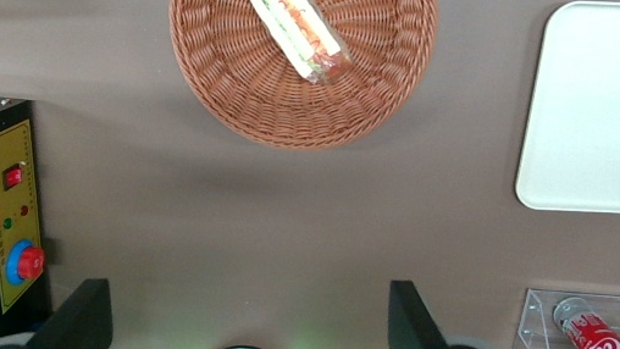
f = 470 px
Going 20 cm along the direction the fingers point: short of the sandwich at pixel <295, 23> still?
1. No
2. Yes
2. Yes
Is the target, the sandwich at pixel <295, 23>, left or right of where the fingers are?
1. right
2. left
1. right
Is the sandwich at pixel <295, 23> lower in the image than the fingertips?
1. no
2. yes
1. no
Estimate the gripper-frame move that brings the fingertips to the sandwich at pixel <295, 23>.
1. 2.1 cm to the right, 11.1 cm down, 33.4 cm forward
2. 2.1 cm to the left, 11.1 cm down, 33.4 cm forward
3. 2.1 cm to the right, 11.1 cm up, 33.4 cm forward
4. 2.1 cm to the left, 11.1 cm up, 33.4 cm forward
3. 2.1 cm to the right, 11.1 cm up, 33.4 cm forward
